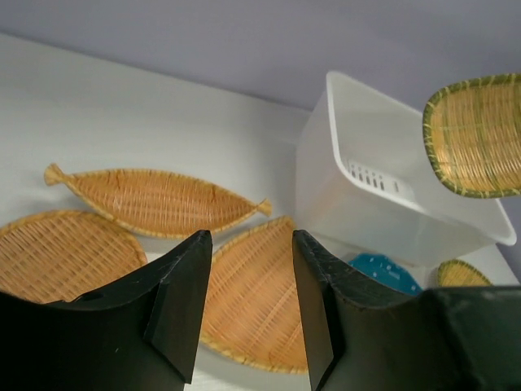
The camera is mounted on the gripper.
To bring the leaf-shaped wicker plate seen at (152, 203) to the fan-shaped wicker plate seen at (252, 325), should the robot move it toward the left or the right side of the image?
Right
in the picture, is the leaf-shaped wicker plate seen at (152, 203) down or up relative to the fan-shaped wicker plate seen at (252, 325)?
Up
